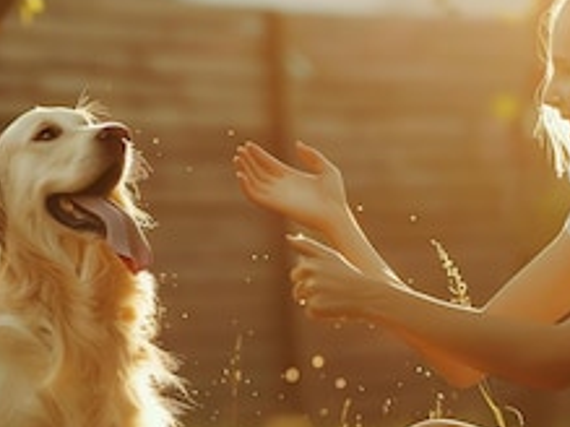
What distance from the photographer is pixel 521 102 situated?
9217 mm

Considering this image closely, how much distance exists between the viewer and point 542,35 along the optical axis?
5204 millimetres

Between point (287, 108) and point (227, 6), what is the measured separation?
0.59m

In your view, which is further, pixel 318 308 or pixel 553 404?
pixel 553 404

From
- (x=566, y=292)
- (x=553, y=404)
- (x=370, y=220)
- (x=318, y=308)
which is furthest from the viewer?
(x=370, y=220)

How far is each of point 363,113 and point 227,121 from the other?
0.92 metres

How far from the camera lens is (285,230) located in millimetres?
9332

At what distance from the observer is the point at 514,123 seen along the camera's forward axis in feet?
33.4

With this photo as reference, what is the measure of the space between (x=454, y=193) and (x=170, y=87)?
189 centimetres

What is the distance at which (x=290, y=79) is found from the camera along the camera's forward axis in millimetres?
9627

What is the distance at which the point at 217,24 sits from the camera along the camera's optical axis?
9.42 metres

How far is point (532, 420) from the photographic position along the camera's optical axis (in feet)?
26.1

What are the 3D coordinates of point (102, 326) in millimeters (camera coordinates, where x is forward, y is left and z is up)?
(4625, 429, -267)

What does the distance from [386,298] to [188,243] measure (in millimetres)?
5768

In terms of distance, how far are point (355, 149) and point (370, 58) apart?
0.50m

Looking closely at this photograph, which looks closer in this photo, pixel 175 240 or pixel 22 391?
pixel 22 391

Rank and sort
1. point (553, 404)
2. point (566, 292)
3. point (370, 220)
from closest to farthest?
point (566, 292)
point (553, 404)
point (370, 220)

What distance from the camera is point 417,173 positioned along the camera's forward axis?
10170 mm

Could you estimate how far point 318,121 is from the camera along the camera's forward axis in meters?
9.75

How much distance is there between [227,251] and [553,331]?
5847 mm

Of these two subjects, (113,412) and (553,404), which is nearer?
(113,412)

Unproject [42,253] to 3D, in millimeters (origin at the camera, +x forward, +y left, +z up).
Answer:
(4568, 564, -94)

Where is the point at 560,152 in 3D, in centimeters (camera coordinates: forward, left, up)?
(414, -57, 13)
